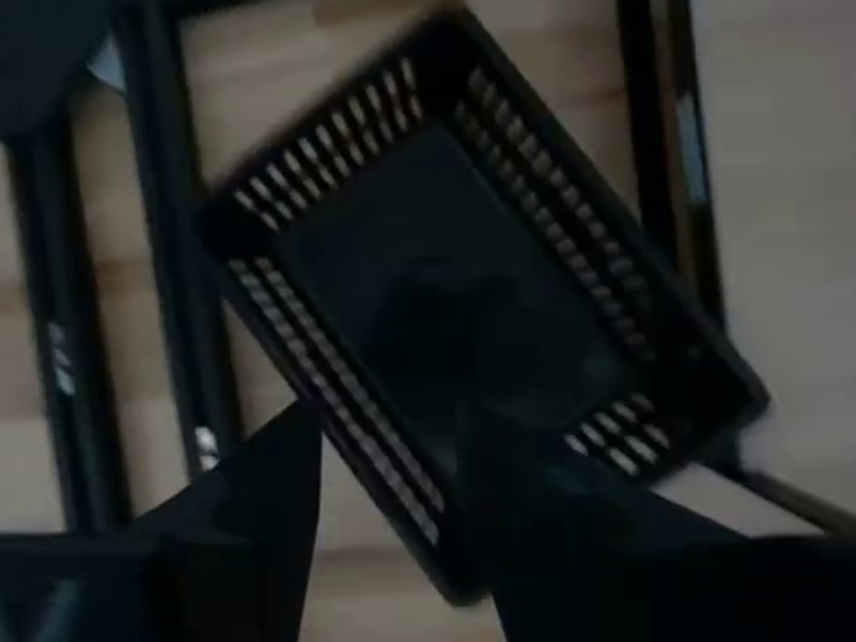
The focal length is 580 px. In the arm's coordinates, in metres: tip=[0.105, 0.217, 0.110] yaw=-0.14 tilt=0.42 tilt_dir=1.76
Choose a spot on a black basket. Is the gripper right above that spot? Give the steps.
Black basket: pixel (443, 275)
Spot straight below the gripper: (412, 390)
Offset right in the image ≈ 0.012 m
Offset up in the image ≈ 0.044 m
Image right, in the arm's axes = (cos(yaw), sin(yaw)) = (cos(-0.14), sin(-0.14)) = (0.990, -0.140)
Image up, in the arm's axes = (-sin(yaw), cos(yaw)) = (0.140, 0.990)
Move = offset right * image right + offset up * image up = 0.012 * (0.990, -0.140) + 0.044 * (0.140, 0.990) = (0.018, 0.042) m
Goal = tip + move = (0.105, 0.217) + (0.018, 0.042) = (0.123, 0.259) m
Distance to move = sqrt(0.018^2 + 0.042^2) = 0.046 m
Lined up (within 0.02 m)? 0.046 >= 0.02, so no
